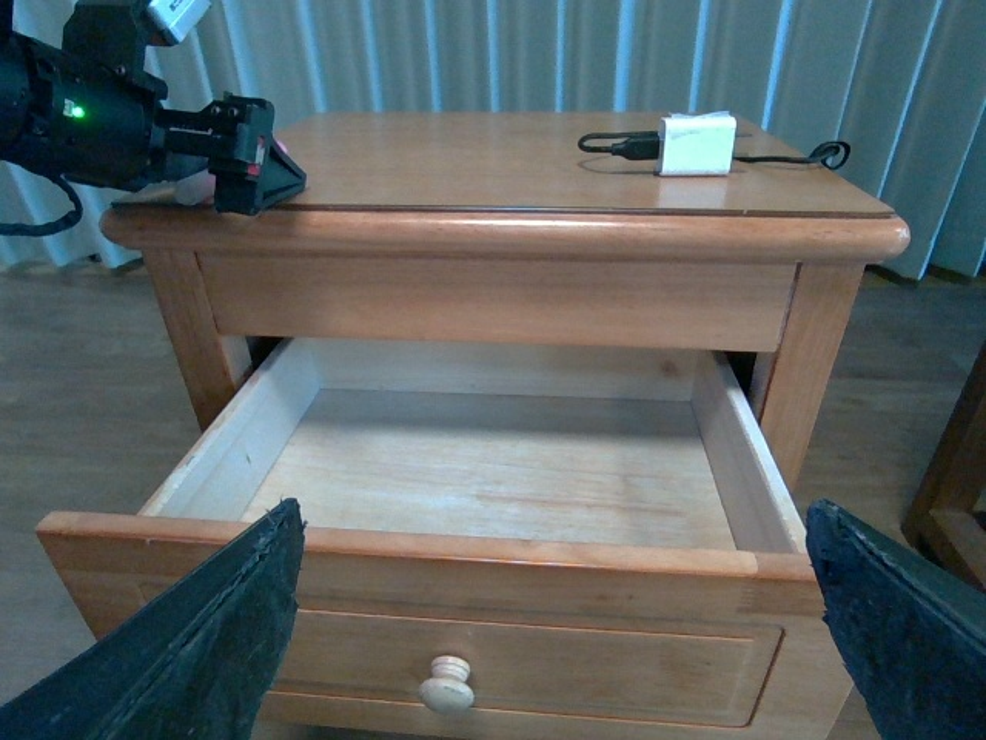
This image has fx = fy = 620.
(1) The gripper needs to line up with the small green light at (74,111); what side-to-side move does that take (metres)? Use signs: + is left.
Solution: 0.202
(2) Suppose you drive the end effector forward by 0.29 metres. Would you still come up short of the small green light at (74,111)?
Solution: no
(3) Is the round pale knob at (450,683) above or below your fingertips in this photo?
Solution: below
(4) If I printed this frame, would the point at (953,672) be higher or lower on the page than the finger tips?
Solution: lower
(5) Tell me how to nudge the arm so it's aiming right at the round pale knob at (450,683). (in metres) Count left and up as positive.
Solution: (0.028, -0.186)
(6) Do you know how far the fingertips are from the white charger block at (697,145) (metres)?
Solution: 0.379
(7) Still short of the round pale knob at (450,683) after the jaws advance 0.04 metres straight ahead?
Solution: yes
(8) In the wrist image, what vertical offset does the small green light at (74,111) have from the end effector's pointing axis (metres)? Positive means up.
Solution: 0.036
